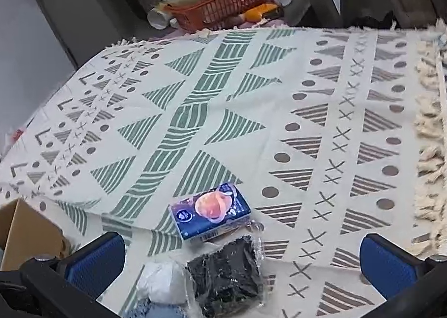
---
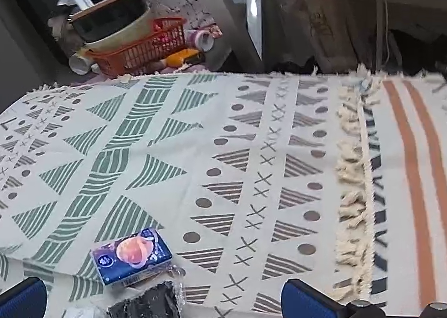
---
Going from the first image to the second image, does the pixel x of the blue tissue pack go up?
no
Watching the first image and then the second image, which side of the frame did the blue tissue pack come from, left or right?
right
